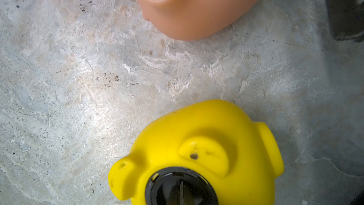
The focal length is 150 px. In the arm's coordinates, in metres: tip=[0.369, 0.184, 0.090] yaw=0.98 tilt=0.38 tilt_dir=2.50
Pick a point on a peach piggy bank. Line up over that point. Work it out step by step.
Peach piggy bank: pixel (195, 9)
Where the gripper would land: (176, 144)
Error right in the image: about 0.011 m
Error up in the image: about 0.112 m
Image right, in the arm's axes = (cos(yaw), sin(yaw)) = (cos(0.98), sin(0.98)) = (0.557, 0.830)
Image up, in the arm's axes = (-sin(yaw), cos(yaw)) = (-0.830, 0.557)
Move = error right * image right + error up * image up = 0.011 * (0.557, 0.830) + 0.112 * (-0.830, 0.557) = (-0.087, 0.072) m
New position = tip + move = (0.369, 0.184) + (-0.087, 0.072) = (0.282, 0.256) m
Distance to move = sqrt((-0.087)^2 + 0.072^2) = 0.113 m
Lined up before the move (within 0.02 m)? 0.113 >= 0.02, so no
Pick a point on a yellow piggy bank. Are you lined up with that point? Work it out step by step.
Yellow piggy bank: pixel (202, 126)
Where the gripper would land: (176, 144)
Error right in the image: about 0.015 m
Error up in the image: about 0.040 m
Image right, in the arm's axes = (cos(yaw), sin(yaw)) = (cos(0.98), sin(0.98)) = (0.557, 0.830)
Image up, in the arm's axes = (-sin(yaw), cos(yaw)) = (-0.830, 0.557)
Move = error right * image right + error up * image up = 0.015 * (0.557, 0.830) + 0.040 * (-0.830, 0.557) = (-0.025, 0.035) m
New position = tip + move = (0.369, 0.184) + (-0.025, 0.035) = (0.344, 0.219) m
Distance to move = sqrt((-0.025)^2 + 0.035^2) = 0.043 m
Lined up (within 0.02 m)? 0.043 >= 0.02, so no
